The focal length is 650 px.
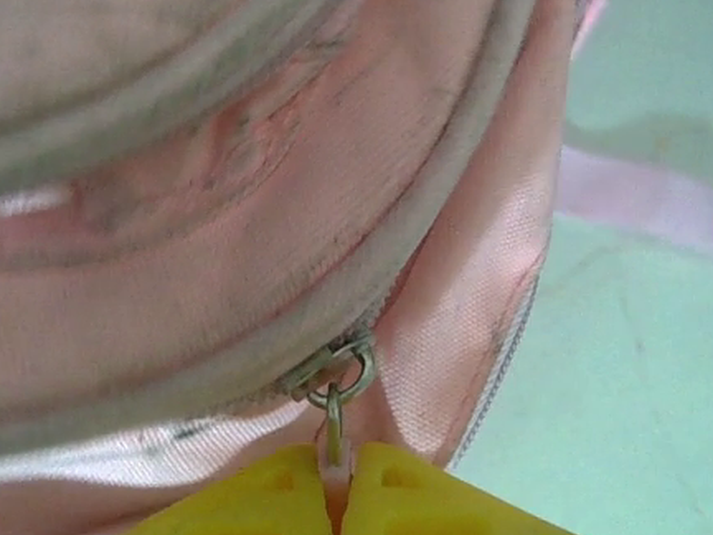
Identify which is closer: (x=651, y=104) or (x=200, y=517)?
(x=200, y=517)

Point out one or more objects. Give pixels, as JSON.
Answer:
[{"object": "curved zip", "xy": [461, 160]}]

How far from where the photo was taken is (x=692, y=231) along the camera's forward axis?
243 mm

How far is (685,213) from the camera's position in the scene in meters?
0.244

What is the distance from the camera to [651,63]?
24.7cm

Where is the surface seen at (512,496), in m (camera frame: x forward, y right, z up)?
(0.209, 0.049, -0.072)

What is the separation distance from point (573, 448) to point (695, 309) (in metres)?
0.071

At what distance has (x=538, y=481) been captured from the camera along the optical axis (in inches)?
8.37

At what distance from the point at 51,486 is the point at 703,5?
28.3cm

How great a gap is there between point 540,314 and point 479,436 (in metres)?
0.045

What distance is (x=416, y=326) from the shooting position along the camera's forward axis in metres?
0.146

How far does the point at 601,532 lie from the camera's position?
217 mm

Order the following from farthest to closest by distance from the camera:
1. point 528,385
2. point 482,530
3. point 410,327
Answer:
point 528,385 → point 410,327 → point 482,530

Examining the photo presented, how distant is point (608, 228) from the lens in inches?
9.14

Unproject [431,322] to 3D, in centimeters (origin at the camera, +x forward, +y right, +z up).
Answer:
(14.8, 1.7, -1.2)

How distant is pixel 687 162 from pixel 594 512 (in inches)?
5.19

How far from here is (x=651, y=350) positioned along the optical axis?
23.2 cm

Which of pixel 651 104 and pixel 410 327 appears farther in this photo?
pixel 651 104
